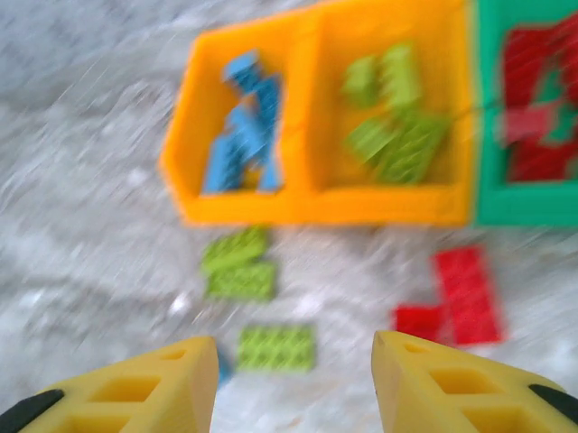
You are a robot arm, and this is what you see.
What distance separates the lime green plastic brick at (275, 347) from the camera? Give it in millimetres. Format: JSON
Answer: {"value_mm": 279}
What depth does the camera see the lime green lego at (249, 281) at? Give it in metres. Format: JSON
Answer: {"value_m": 0.305}
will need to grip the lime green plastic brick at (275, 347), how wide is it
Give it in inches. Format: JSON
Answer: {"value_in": 1.3}
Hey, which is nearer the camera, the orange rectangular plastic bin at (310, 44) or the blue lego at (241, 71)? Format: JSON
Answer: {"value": "orange rectangular plastic bin"}
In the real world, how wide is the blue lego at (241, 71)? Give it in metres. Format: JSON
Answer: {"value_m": 0.034}
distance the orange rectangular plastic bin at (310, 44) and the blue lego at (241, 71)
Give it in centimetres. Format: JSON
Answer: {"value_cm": 8.5}
